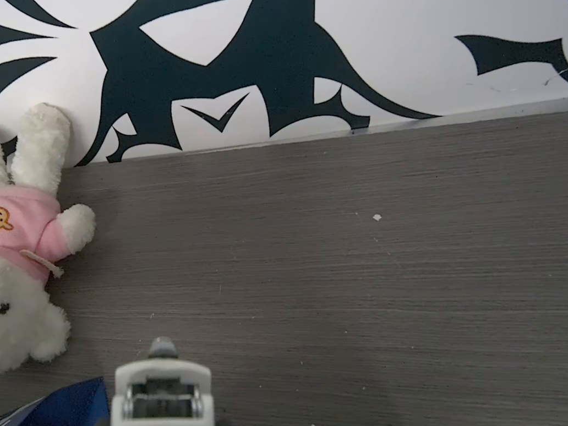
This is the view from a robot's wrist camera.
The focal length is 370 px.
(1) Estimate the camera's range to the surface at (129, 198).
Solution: Looks like 18.6 in.
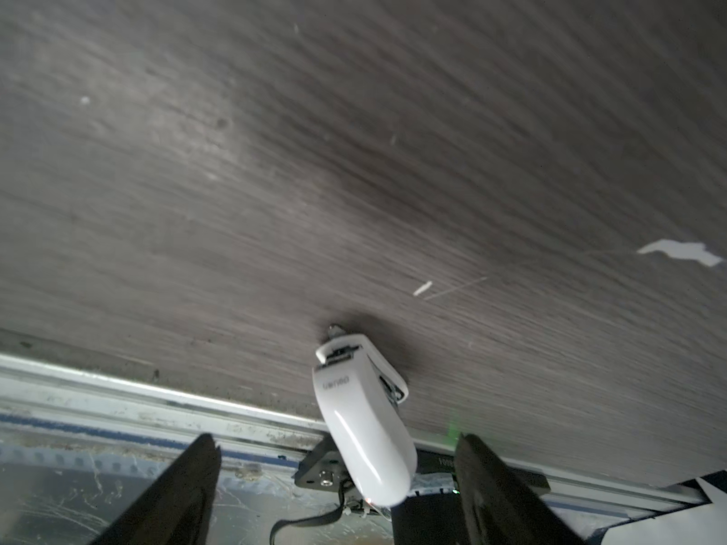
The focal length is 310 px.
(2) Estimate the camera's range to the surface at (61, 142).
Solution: Looks like 3.0 in.
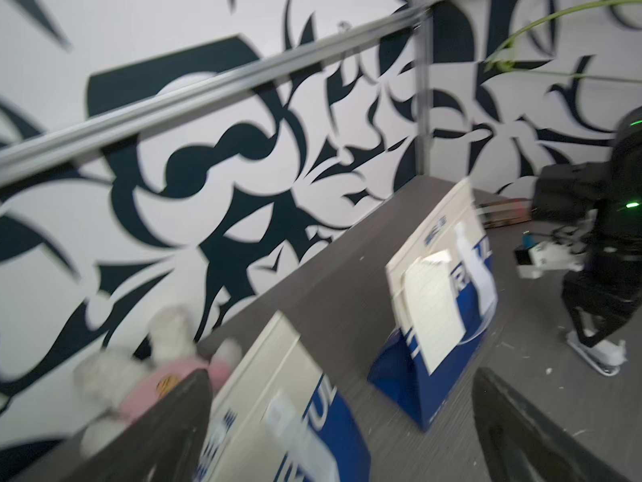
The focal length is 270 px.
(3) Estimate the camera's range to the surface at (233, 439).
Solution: Looks like 7.9 in.
